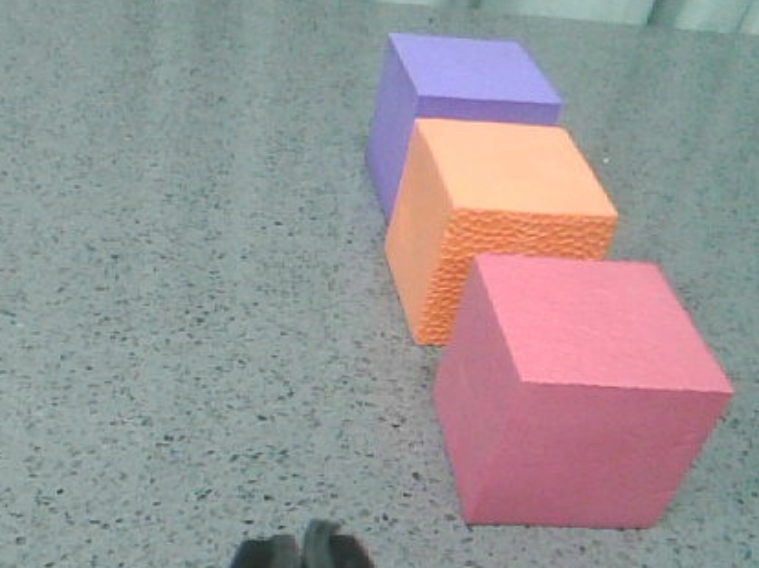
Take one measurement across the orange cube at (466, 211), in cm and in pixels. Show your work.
Real size ≈ 8.1 cm
Edges: (386, 255), (579, 152)
Size in pixels = √((579 - 386)² + (255 - 152)²) = 219 px
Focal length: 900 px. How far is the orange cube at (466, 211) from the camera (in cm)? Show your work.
Distance = focal length × real size / size in pixels = 900 × 8.1 / 219 = 33.3 cm
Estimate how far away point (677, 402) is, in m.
0.24
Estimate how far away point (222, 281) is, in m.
0.35
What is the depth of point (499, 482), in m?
0.26
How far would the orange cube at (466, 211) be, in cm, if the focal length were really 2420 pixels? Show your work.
Distance = focal length × real size / size in pixels = 2420 × 8.1 / 219 = 89.5 cm
